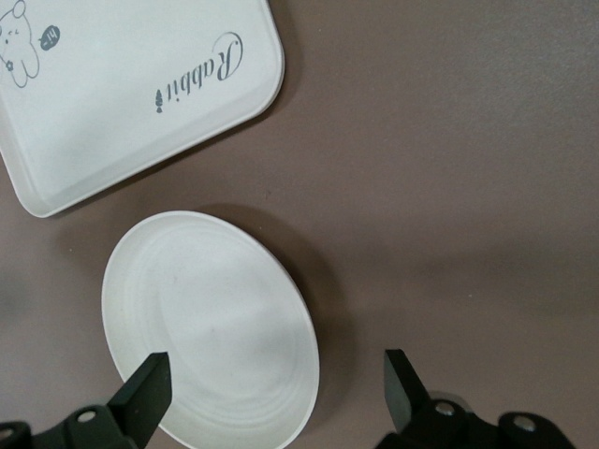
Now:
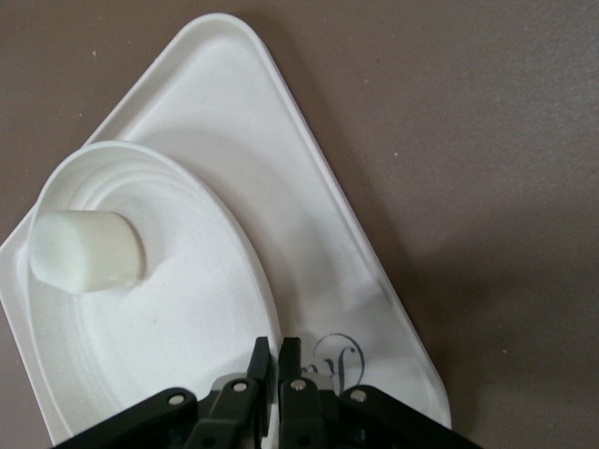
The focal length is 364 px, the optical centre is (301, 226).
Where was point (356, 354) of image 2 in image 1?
[238, 42]
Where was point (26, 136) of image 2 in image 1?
out of view
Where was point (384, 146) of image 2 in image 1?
out of view
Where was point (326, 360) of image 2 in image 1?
[219, 53]
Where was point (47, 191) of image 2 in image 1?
out of view
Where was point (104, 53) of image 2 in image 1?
out of view
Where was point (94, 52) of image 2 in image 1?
out of view
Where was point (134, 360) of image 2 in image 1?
[82, 78]
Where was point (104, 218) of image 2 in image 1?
out of view
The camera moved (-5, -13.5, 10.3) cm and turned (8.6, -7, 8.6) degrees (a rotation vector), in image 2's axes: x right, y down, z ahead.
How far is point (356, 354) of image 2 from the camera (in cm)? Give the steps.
Same point in image 1: (238, 42)
Lens distortion: small
Without the rotation = (238, 42) rotated by (-8.6, 7, -8.6) degrees = (265, 116)
Shift in y = 116 - 354 = -238 px
Pixels from centre = 116 - 226 = -110 px
Depth = (focal length * move down - pixels from centre * move ahead) / shift = (364 * (-13.5) - (-110) * 10.3) / (-238) = (-4914 - (-1133)) / (-238) = -3781 / (-238) = 15.9 cm
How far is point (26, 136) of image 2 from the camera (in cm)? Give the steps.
Same point in image 1: out of view, so can't triangulate
Depth ≈ 27.4 cm
